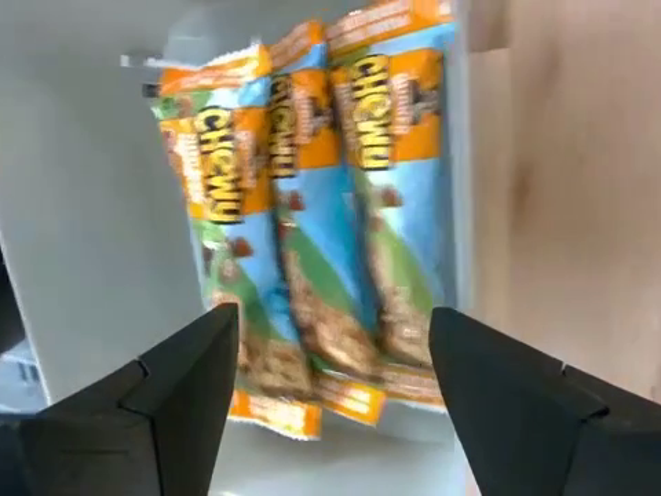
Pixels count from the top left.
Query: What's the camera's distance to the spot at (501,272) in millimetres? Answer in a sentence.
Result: The picture puts the spot at (501,272) at a depth of 158 mm.
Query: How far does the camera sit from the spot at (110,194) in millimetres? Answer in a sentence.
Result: The distance from the camera to the spot at (110,194) comes out to 176 mm.
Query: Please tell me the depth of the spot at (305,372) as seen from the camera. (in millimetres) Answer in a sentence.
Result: The z-distance from the camera to the spot at (305,372) is 130 mm.
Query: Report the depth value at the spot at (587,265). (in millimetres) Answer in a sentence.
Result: The spot at (587,265) is at a depth of 146 mm.
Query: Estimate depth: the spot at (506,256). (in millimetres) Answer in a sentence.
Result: The spot at (506,256) has a depth from the camera of 157 mm.
